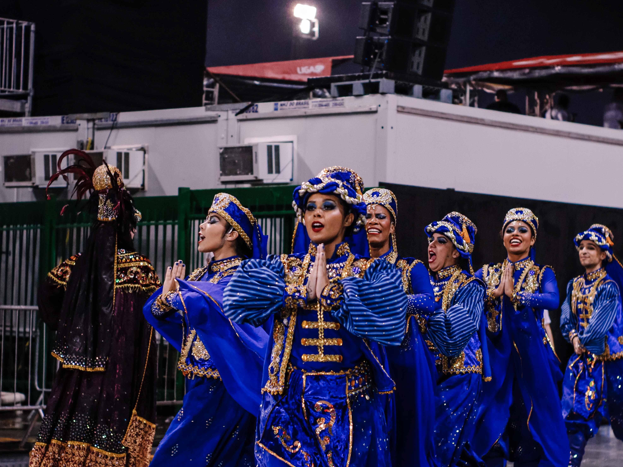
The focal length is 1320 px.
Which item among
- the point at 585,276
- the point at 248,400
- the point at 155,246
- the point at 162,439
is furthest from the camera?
the point at 155,246

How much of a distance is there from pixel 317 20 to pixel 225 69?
7.10ft

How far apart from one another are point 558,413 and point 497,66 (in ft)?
43.5

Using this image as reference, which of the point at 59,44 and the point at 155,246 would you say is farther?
the point at 59,44

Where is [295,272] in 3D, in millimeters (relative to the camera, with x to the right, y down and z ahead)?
(-67, 165, 5577)

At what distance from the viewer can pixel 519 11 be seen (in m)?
26.9

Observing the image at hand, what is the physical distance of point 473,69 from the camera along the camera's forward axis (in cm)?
2106

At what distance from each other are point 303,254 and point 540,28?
22.2 m

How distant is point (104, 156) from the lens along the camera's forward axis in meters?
15.7

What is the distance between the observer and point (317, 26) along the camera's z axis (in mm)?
27148

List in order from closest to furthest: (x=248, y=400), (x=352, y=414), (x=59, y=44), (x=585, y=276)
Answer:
1. (x=352, y=414)
2. (x=248, y=400)
3. (x=585, y=276)
4. (x=59, y=44)

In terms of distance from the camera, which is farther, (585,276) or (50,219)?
(50,219)

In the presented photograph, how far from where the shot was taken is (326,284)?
542 cm

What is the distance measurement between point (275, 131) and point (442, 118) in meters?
1.86

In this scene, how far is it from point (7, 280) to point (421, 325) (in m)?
10.1

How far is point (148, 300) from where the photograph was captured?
840 centimetres

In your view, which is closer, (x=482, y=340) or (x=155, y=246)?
(x=482, y=340)

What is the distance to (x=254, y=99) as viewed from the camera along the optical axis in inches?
932

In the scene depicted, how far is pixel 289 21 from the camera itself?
28.6 m

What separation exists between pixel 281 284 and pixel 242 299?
6.9 inches

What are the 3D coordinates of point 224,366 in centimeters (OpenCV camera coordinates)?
(-43, 67, 666)

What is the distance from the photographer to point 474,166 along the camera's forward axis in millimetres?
14700

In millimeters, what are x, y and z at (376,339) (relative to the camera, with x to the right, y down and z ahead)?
(265, 431, 5346)
